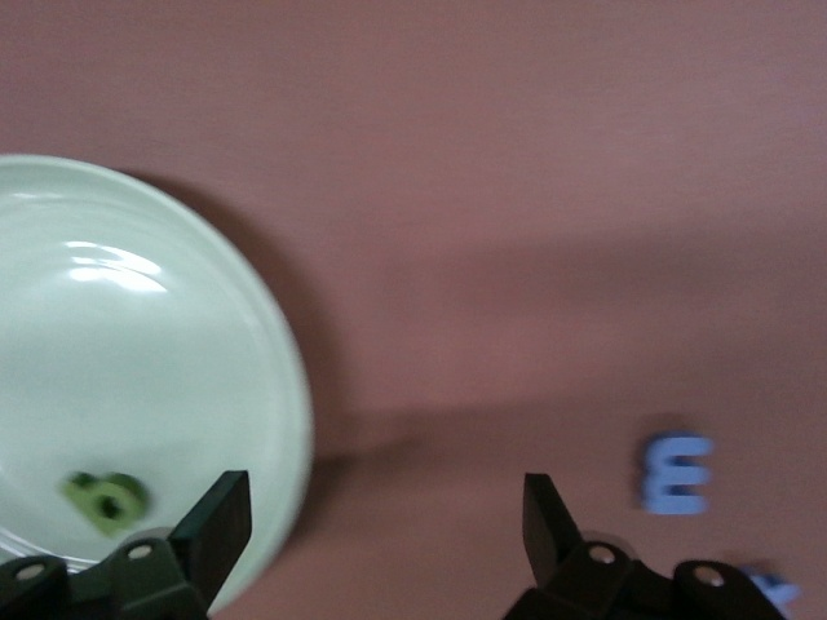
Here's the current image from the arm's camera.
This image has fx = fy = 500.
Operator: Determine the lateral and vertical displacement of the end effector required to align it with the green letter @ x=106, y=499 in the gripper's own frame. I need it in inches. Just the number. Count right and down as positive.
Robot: -5.0, 0.9
